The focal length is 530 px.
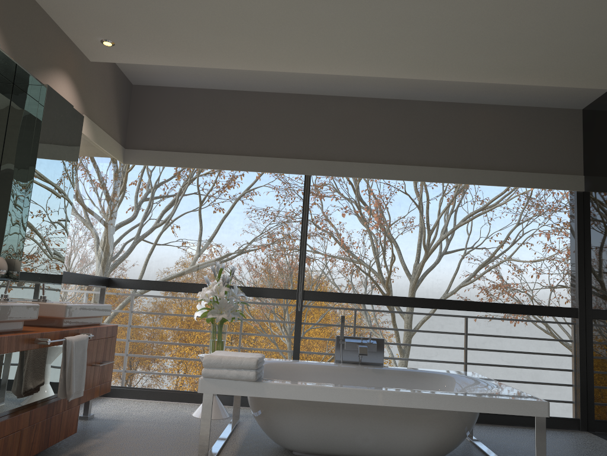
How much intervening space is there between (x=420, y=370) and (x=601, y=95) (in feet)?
9.88

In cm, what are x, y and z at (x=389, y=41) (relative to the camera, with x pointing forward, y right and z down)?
(365, 60, -126)

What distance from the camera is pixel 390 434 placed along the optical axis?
3165mm

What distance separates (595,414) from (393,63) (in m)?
3.46

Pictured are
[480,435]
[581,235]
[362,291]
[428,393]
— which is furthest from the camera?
[362,291]

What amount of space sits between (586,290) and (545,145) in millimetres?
1414

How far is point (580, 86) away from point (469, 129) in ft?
3.72

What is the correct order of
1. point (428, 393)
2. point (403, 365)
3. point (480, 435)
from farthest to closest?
1. point (403, 365)
2. point (480, 435)
3. point (428, 393)

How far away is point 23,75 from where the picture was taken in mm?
3425

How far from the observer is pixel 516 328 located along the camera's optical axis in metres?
6.56

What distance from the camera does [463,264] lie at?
22.0 feet

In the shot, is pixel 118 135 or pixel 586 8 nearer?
pixel 586 8

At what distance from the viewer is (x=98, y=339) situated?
141 inches

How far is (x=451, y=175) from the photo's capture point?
503 centimetres

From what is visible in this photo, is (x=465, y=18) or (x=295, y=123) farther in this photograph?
(x=295, y=123)

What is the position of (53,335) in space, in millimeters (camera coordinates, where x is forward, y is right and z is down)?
(2957, -1405, 631)

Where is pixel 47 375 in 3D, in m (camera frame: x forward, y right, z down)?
(3.02, -1.47, 0.88)

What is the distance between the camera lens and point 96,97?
4.43 metres

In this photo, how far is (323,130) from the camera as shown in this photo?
514 centimetres

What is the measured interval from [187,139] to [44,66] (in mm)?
1707

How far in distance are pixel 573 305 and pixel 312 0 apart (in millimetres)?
7585

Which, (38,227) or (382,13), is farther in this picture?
(38,227)

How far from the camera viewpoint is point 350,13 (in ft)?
11.0
